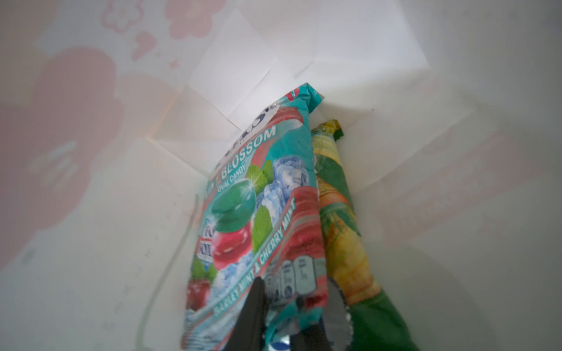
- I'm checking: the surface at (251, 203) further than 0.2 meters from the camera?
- no
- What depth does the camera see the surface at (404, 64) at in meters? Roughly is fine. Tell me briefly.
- 0.12 meters from the camera.
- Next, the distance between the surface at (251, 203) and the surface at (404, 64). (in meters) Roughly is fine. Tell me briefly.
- Somewhere around 0.13 meters.
